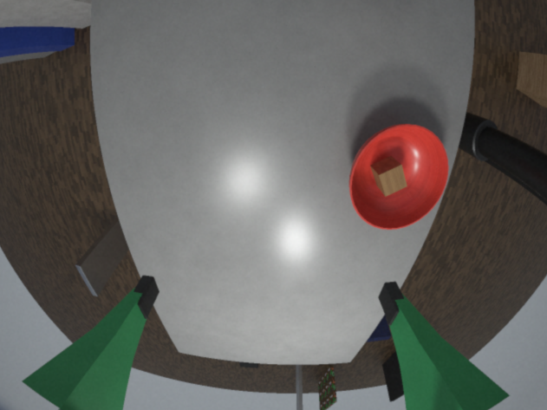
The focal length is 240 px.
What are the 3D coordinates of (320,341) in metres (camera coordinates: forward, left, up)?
(0.721, -0.164, -0.471)

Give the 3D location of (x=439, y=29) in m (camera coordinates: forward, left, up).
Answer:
(0.267, -0.293, 0.304)

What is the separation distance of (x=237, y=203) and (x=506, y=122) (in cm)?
189.6

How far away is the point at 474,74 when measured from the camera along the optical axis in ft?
3.033

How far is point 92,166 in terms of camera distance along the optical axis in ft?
4.251

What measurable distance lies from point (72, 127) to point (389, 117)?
1.780 metres

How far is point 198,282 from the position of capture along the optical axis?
0.573 meters

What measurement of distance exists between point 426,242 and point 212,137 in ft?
5.761

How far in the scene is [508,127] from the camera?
1051 mm

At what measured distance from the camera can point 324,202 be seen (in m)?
0.446

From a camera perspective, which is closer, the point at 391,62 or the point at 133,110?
the point at 391,62

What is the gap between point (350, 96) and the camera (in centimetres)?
34.7

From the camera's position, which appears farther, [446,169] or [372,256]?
[372,256]

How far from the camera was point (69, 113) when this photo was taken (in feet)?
3.591

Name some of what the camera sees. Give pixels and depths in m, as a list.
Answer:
- bowl (418, 170): 0.392 m
- cube (388, 175): 0.362 m

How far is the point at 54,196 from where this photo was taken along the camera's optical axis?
1.424m

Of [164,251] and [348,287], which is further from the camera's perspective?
[348,287]

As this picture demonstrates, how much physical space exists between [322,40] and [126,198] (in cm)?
48.9
